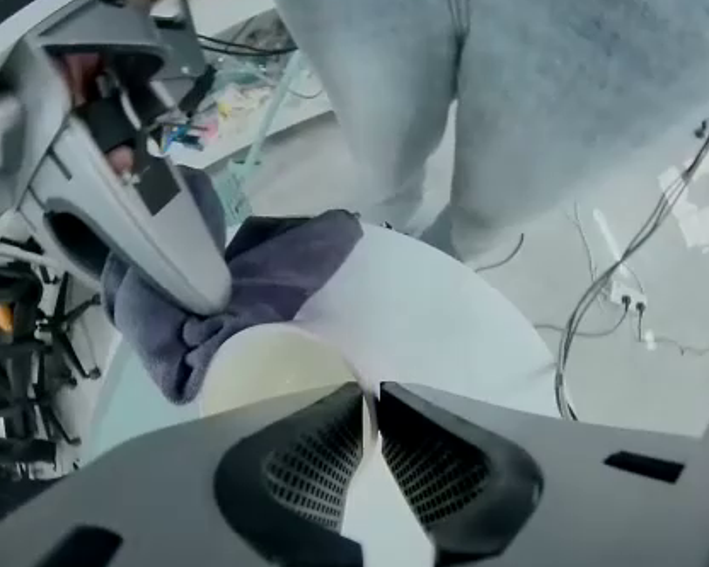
Prompt: Point [401, 448] or the pale cream mug seen at [268, 373]: which one is nearer the camera?
Response: point [401, 448]

Prompt: Taking depth into account, what's the distance between point [239, 87] and the pale cream mug seen at [268, 373]? [inches]
Response: 45.2 inches

Prompt: Based on this photo, what's the distance between point [181, 135] and the round white table seen at [438, 329]? [inches]
Response: 47.7 inches

Prompt: I'd like to know the distance between point [195, 118] and point [401, 448]. [inches]
Response: 49.4 inches

Prompt: Which is nearer to us in this shot, the round white table seen at [438, 329] or point [181, 135]?
Response: the round white table seen at [438, 329]

Prompt: Find which of point [408, 324] and point [239, 87] lies farther from the camera.
Response: point [239, 87]

Prompt: Q: distance between point [205, 261] and point [437, 329]? [inches]
Response: 5.9 inches

Prompt: the depth at point [195, 118]? [inches]
Response: 33.3 inches

